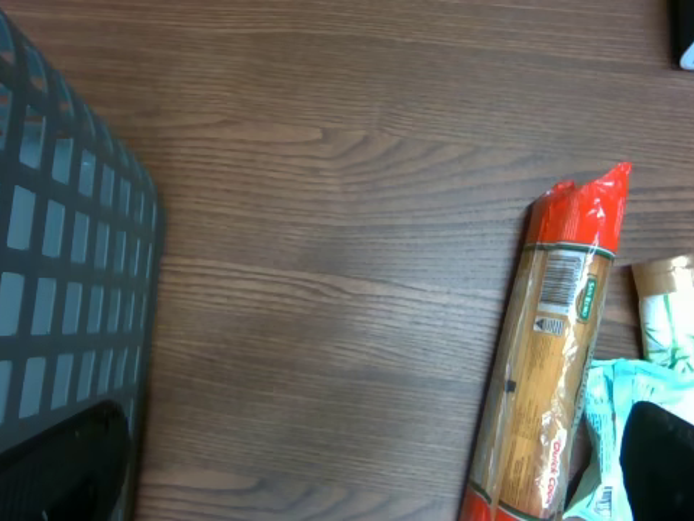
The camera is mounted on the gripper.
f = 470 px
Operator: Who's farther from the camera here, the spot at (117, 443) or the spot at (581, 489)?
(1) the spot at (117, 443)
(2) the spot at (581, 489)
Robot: 2
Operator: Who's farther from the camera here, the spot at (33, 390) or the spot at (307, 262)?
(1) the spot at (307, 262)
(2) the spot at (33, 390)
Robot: 1
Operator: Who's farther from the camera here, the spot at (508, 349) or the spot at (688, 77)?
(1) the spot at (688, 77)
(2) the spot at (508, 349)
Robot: 1
